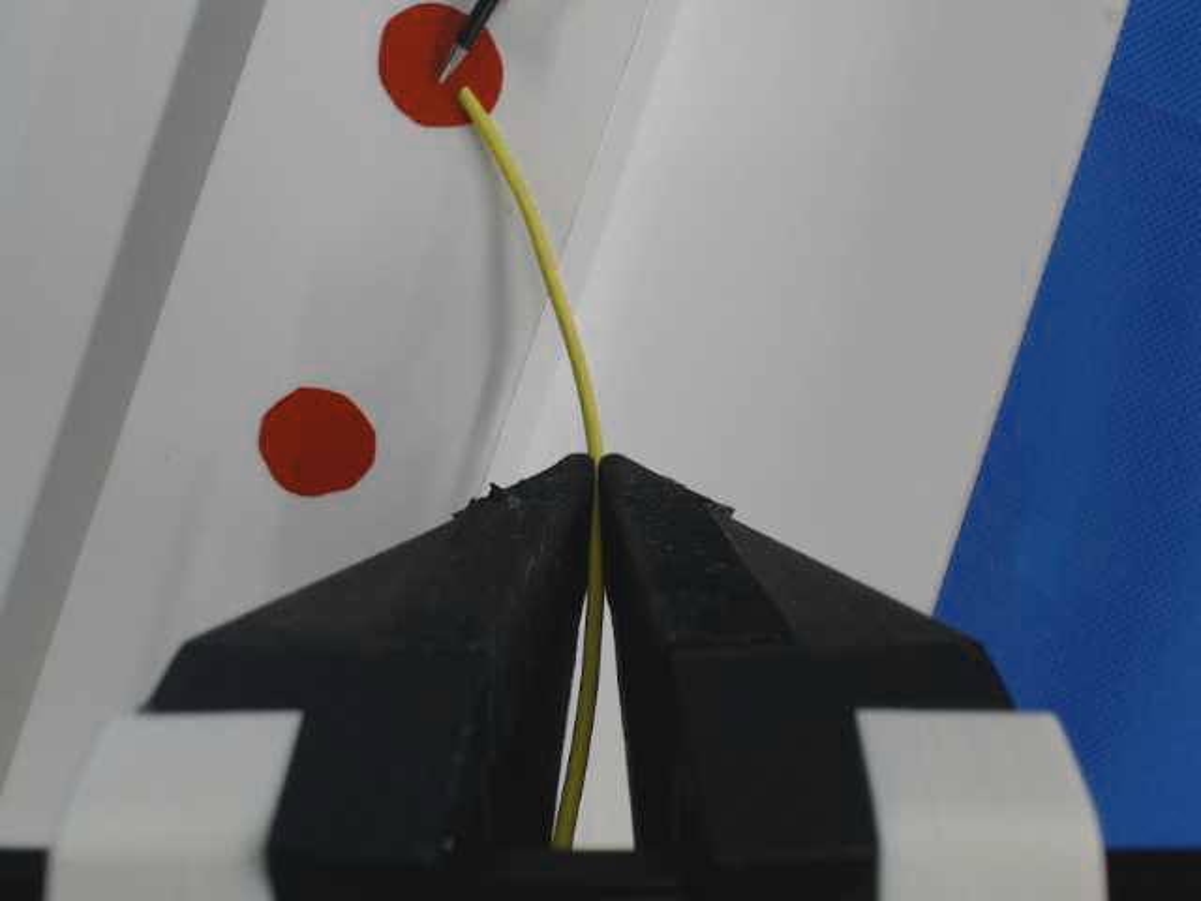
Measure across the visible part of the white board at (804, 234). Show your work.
Real span ≈ 7.7 cm
Endpoints: (626, 176), (1027, 307)
Span in pixels = √((1027 - 626)² + (307 - 176)²) = 422 px
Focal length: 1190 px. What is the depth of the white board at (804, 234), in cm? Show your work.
Depth = focal length · real span / span in pixels = 1190 · 7.7 / 422 = 21.7 cm
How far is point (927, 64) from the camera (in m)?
0.210
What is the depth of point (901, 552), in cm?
21.5
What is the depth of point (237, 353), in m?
0.178
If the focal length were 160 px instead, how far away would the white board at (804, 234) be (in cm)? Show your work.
Depth = focal length · real span / span in pixels = 160 · 7.7 / 422 = 2.9 cm
